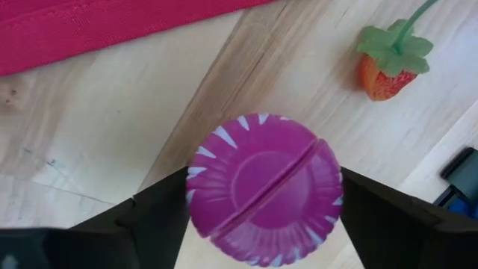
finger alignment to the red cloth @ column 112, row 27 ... left by 0.05 m; up by 0.06 m
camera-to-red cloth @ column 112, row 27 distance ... 0.07 m
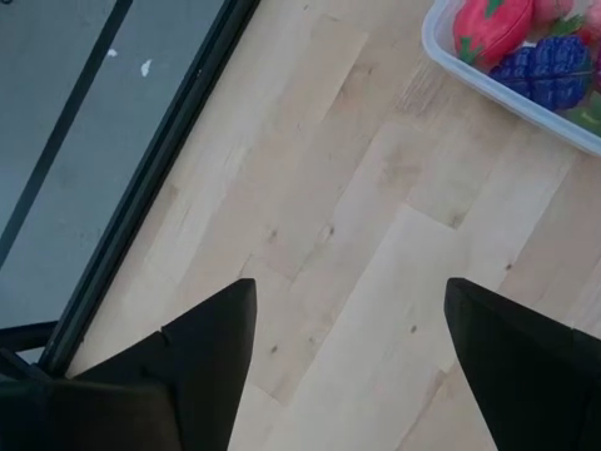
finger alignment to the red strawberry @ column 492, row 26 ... right by 0.11 m; up by 0.09 m
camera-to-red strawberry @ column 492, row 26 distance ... 0.27 m
